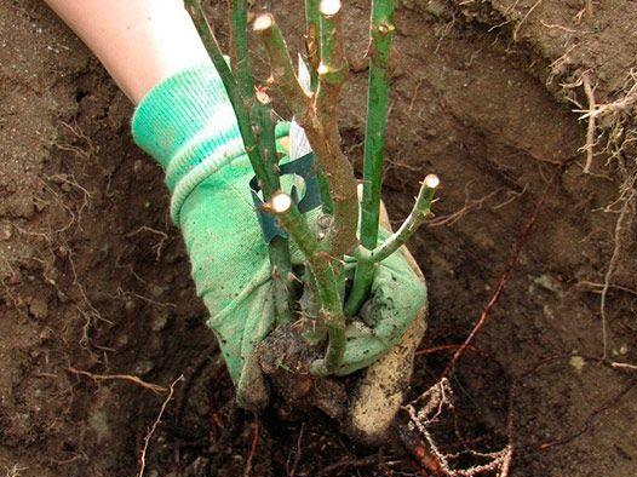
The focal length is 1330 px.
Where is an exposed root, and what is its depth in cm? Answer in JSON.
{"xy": [498, 289], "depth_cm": 82.2}
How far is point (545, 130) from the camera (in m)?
0.849
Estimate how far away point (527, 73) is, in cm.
84.6
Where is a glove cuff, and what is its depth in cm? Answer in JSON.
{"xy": [188, 128], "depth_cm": 75.8}
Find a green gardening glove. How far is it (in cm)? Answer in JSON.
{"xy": [236, 231], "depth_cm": 74.0}
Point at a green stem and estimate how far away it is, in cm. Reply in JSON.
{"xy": [316, 137], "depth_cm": 58.0}
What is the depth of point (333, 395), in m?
0.740
